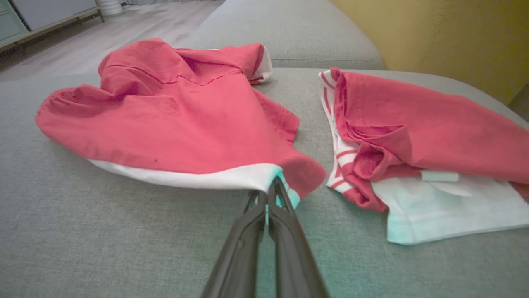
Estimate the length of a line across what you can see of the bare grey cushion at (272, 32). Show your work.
Physical size ≈ 49.1 cm
Endpoints: (194, 31), (364, 35)
Size in pixels = √((364 − 194)² + (35 − 31)²) = 170 px
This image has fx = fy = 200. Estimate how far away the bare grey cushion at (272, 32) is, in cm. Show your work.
Depth = focal length × physical size / size in pixels = 200 × 49.1 / 170 = 57.8 cm
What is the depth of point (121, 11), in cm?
251.7
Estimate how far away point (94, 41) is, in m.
1.755
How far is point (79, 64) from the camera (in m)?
1.389
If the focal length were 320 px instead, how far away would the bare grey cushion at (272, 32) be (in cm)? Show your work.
Depth = focal length × physical size / size in pixels = 320 × 49.1 / 170 = 92.4 cm
